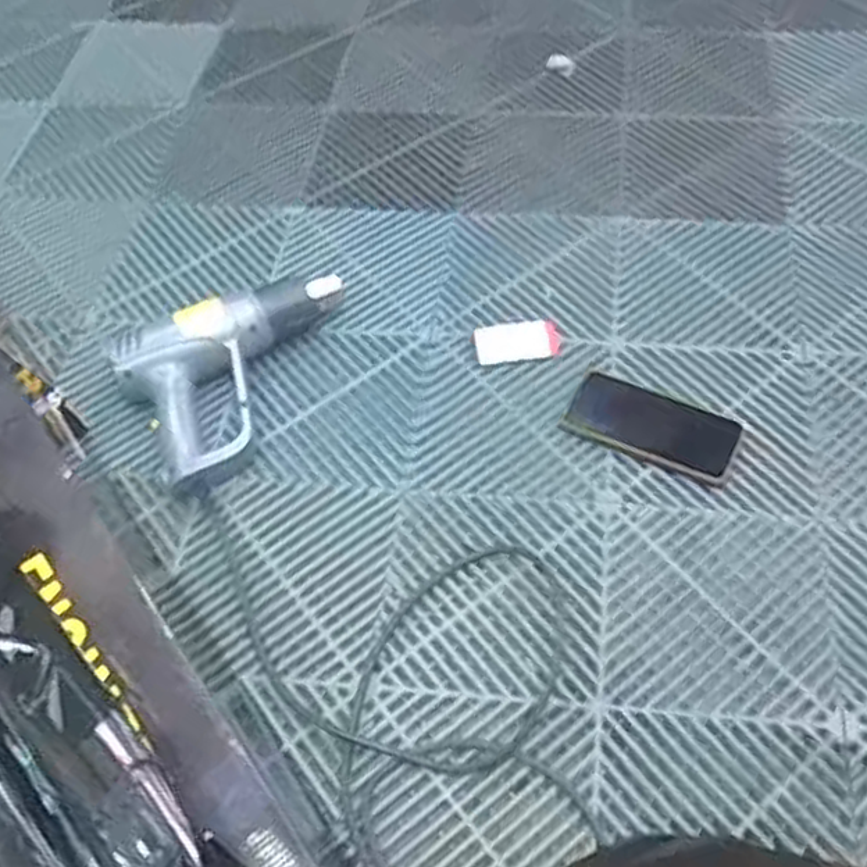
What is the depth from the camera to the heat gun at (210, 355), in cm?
97.1
